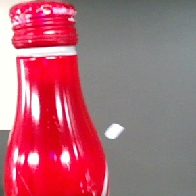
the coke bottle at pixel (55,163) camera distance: 11 centimeters
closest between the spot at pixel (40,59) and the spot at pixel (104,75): the spot at pixel (40,59)
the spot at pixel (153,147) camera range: 48 centimeters
